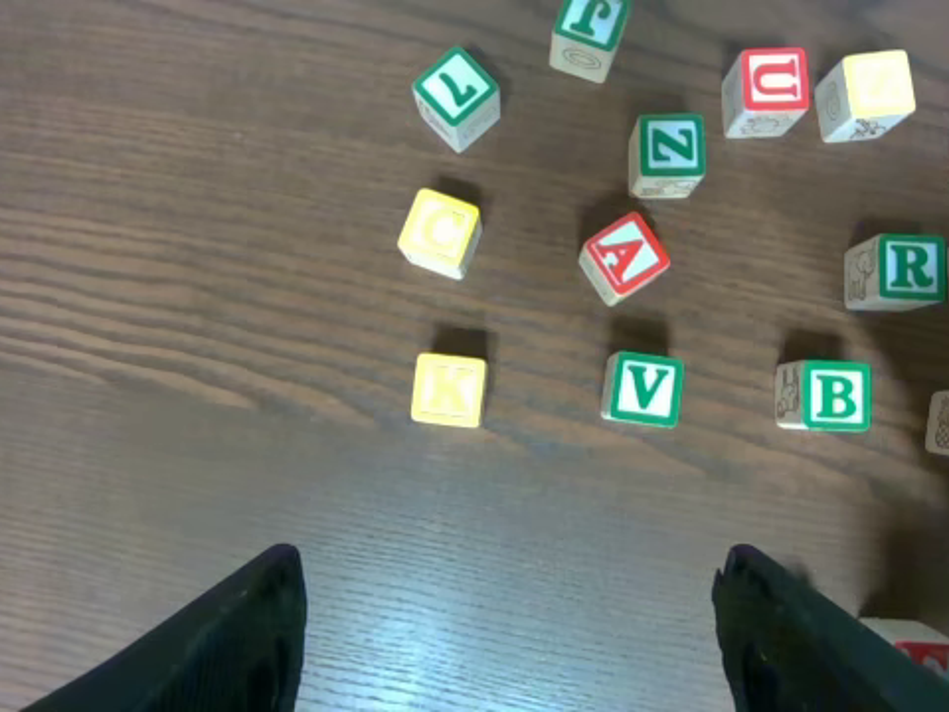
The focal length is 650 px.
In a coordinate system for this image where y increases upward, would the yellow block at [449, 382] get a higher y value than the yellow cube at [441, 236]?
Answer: no
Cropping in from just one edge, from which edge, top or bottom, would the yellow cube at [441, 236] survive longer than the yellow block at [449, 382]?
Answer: bottom
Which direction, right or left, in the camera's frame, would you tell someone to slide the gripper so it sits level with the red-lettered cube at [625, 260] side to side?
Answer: right
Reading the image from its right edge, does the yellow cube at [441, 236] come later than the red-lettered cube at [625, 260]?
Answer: yes
